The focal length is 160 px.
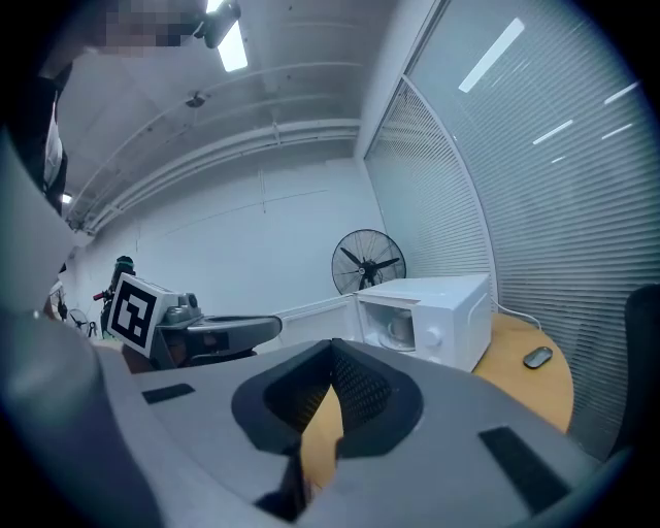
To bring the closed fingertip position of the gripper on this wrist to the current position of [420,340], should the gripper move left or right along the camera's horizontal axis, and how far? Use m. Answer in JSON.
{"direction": "right", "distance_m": 0.232}

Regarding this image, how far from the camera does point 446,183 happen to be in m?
0.773

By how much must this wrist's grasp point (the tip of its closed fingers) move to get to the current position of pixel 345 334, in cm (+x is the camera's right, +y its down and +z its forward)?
(7.1, 25.6, 53.4)

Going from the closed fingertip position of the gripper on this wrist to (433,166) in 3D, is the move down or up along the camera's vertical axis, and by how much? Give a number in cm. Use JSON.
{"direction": "up", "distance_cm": 68.8}

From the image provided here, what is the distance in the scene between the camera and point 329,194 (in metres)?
1.911

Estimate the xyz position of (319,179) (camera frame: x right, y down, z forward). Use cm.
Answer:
(-15.8, -110.7, 192.4)

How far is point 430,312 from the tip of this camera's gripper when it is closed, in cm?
30.7

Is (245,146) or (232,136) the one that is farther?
(245,146)

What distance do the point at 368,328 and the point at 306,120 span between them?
7.014 feet

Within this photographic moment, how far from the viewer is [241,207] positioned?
1.805 m

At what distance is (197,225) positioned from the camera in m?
1.726

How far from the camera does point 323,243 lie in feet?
6.049

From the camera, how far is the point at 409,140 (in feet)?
3.058

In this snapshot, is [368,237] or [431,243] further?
[368,237]

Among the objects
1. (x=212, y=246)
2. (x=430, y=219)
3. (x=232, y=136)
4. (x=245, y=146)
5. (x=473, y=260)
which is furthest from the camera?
(x=212, y=246)

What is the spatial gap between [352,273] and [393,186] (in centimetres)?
94.9

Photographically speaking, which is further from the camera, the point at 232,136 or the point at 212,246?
the point at 212,246

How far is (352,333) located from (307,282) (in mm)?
1209

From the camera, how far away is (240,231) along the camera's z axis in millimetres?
1779

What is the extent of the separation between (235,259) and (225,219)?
1.864 ft

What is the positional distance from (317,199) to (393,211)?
960 millimetres

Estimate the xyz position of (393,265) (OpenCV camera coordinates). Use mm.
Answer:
(585, 20, 1411)

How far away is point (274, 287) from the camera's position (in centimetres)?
175.9

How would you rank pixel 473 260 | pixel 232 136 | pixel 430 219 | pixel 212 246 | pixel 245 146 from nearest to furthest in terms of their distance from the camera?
pixel 473 260 → pixel 430 219 → pixel 232 136 → pixel 245 146 → pixel 212 246

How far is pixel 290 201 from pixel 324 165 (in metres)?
0.716

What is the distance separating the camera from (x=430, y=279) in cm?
55.7

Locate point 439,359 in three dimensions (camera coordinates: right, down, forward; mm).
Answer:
(249, 220, 282)
